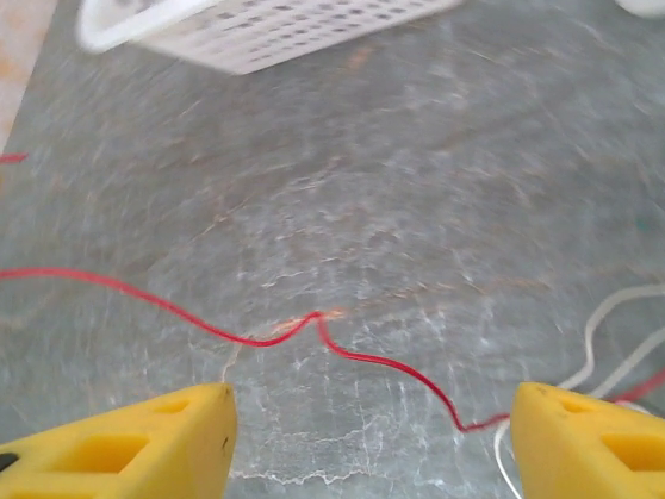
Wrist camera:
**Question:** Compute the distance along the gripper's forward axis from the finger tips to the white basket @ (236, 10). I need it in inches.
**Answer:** 8.5

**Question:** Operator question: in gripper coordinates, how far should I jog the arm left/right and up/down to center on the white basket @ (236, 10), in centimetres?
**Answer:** 7.6 left, 7.0 up

